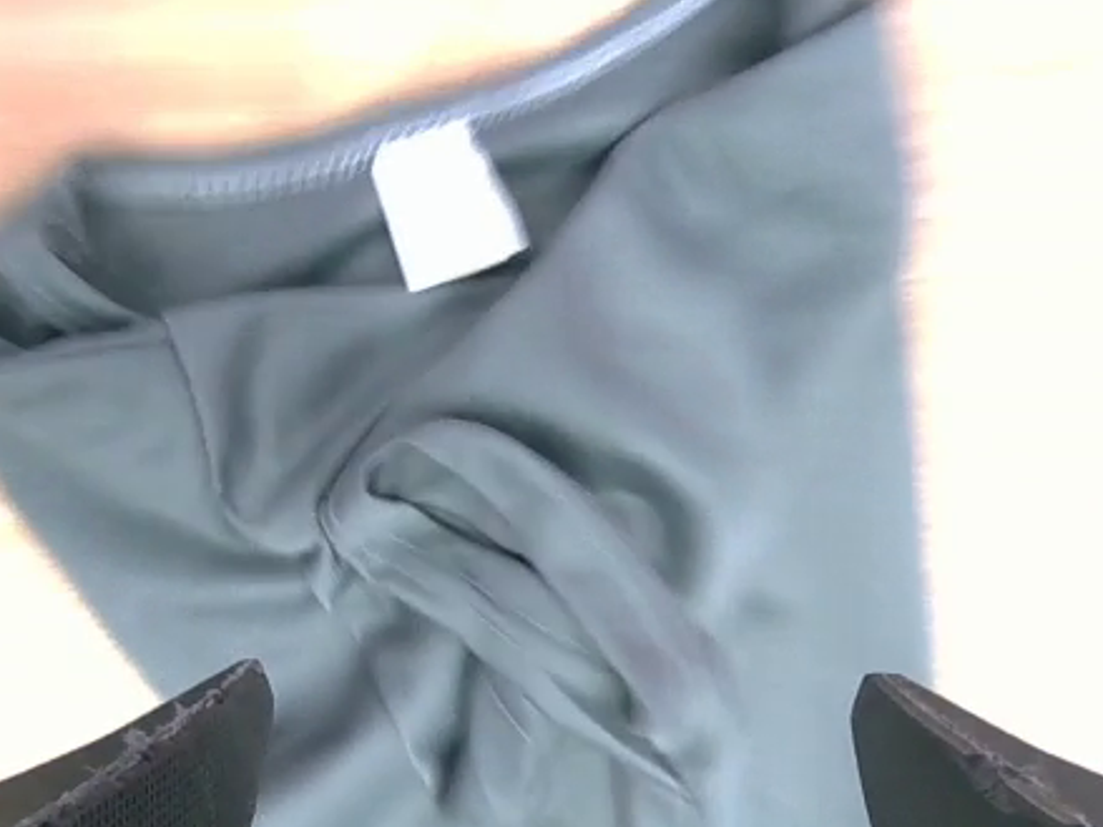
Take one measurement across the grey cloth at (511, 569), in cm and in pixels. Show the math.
Physical size ~ 24.6 cm
Edge pixels: (80, 592), (916, 549)
Size in the image = sqrt((916 - 80)**2 + (592 - 549)**2) = 837 px
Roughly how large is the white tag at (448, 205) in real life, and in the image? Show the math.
Physical size ~ 3.6 cm
Edge pixels: (424, 131), (471, 274)
Size in the image = sqrt((471 - 424)**2 + (274 - 131)**2) = 151 px
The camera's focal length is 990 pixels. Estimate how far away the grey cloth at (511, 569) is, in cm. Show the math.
Distance = focal length * physical size / size in the image = 990 * 24.6 / 837 = 29.1 cm
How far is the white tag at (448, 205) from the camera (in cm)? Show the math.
Distance = focal length * physical size / size in the image = 990 * 3.6 / 151 = 23.6 cm
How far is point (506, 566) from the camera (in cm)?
27.7
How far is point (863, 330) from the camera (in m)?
0.295
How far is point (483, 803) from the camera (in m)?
0.294
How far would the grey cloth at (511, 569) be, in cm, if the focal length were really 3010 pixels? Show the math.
Distance = focal length * physical size / size in the image = 3010 * 24.6 / 837 = 88.5 cm
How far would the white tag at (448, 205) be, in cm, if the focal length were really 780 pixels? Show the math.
Distance = focal length * physical size / size in the image = 780 * 3.6 / 151 = 18.6 cm
